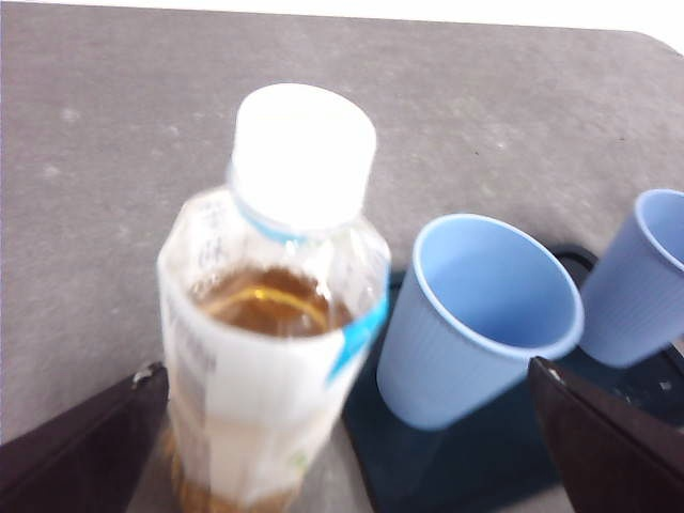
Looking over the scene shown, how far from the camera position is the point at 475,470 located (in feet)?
0.925

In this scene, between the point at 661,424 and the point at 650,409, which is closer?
the point at 661,424

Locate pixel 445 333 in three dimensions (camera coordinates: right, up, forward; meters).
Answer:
(0.041, -0.034, 0.212)

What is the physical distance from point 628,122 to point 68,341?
694 mm

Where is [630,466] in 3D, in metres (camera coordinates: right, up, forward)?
(0.048, -0.036, 0.083)

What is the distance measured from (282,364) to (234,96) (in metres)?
0.415

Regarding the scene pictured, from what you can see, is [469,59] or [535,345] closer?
[535,345]

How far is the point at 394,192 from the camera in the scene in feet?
1.454

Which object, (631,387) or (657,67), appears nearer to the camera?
(631,387)

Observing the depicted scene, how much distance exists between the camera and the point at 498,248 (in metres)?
0.266

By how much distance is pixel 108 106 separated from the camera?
42.6cm

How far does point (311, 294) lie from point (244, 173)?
3.6cm

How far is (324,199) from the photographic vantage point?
0.115 meters

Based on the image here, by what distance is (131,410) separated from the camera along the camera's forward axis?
0.341 ft

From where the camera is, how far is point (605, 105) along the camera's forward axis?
2.208 feet

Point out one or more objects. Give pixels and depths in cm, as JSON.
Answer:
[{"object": "jasmine tea bottle", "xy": [267, 320], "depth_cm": 12.3}]

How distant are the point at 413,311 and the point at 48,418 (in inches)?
7.68

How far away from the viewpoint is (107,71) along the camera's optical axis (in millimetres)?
460
